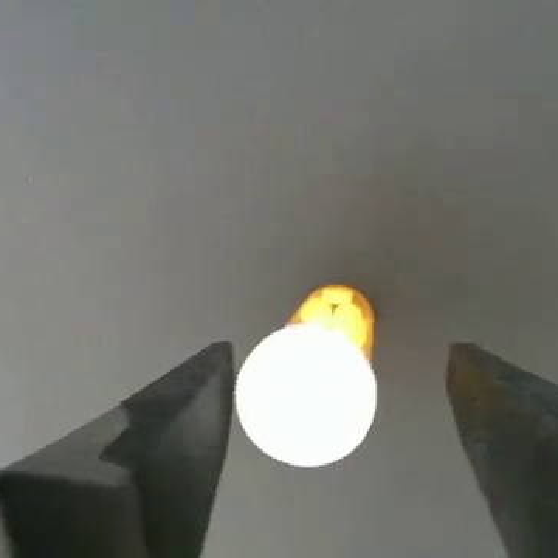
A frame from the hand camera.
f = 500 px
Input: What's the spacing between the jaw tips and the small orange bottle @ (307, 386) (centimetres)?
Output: Looks like 1.5 centimetres.
